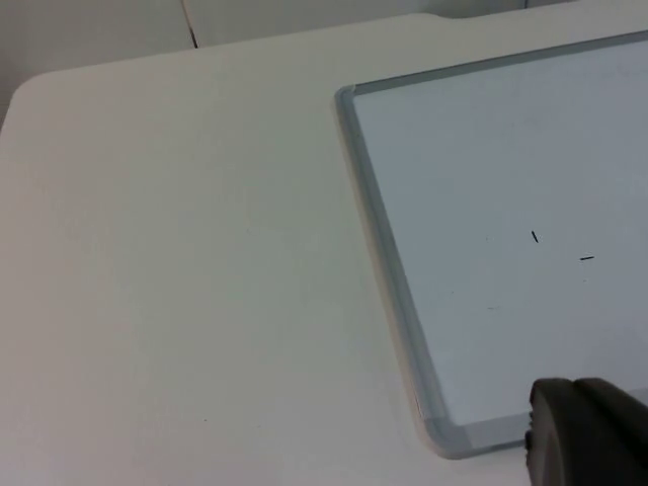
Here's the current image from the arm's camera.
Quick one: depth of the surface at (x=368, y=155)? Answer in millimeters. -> Depth: 583 millimeters.
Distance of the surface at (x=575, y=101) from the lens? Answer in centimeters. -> It's roughly 59.9 centimeters from the lens.
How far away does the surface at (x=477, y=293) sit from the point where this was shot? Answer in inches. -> Somewhere near 18.5 inches.
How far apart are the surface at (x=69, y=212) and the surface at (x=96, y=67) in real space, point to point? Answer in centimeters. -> The distance is about 24.2 centimeters.
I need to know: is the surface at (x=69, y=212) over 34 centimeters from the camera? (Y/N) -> Y.
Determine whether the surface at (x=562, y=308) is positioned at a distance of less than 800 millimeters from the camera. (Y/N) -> Y.
